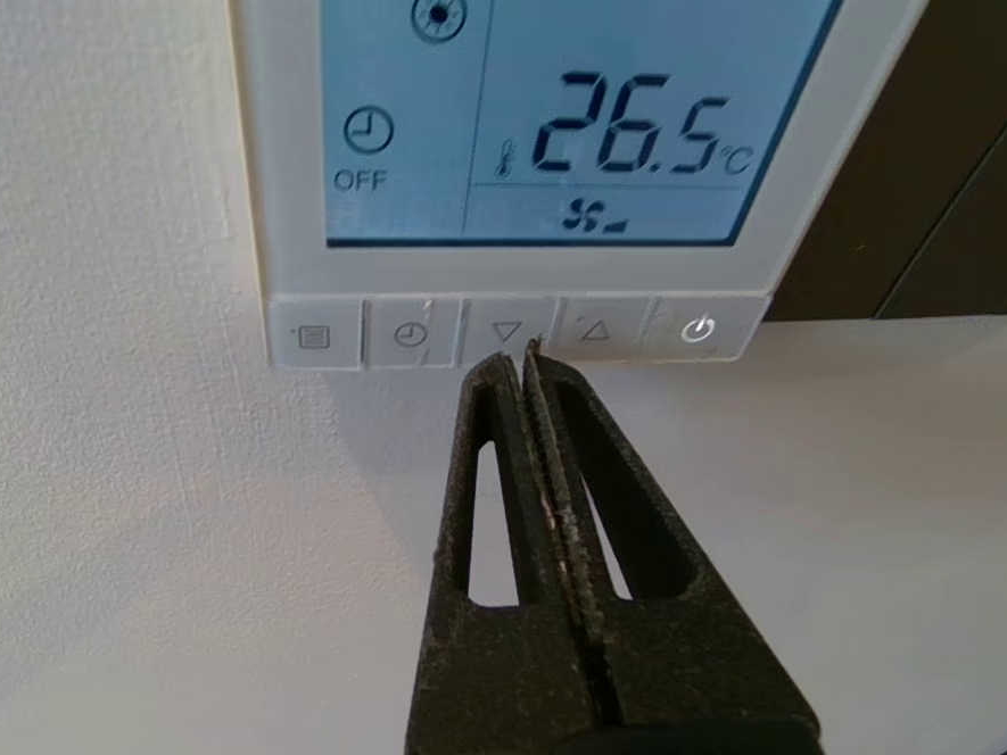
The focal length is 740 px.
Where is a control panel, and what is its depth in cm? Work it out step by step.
Location: (531, 268)
Edges: (249, 185), (831, 185)
Span in pixels = 831 - 249 = 582 px
Actual span ≈ 8.0 cm
Distance from the camera = focal length * actual span / span in pixels = 740 * 8.0 / 582 = 10.2 cm
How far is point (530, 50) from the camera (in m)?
0.09
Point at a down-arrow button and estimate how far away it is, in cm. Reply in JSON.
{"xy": [506, 332], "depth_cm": 11.6}
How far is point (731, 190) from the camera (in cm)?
10.2
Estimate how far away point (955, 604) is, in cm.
26.1
